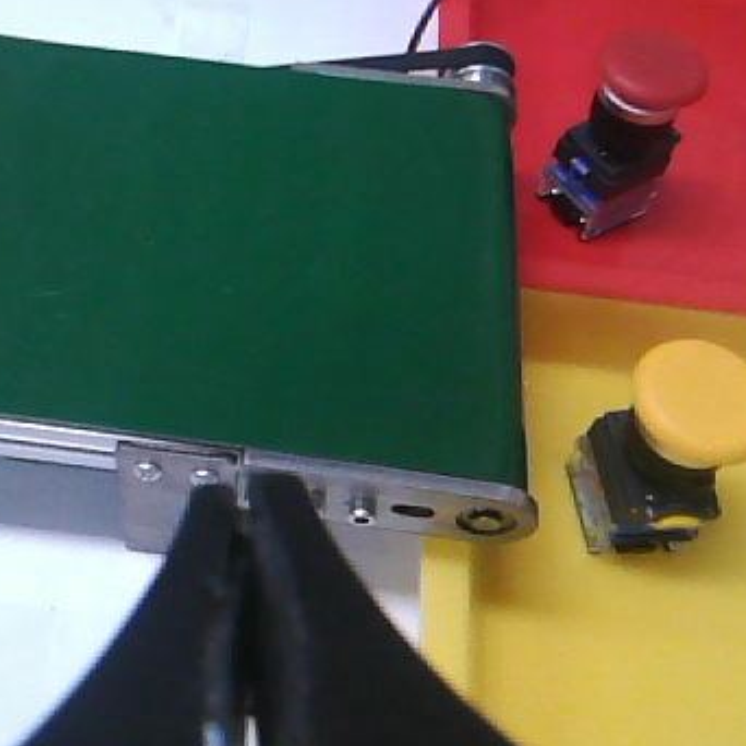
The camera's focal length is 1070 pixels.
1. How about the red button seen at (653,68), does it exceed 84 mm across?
no
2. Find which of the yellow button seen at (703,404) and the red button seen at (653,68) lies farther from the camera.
The more distant is the red button.
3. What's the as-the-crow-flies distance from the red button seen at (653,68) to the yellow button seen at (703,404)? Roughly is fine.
approx 13 cm
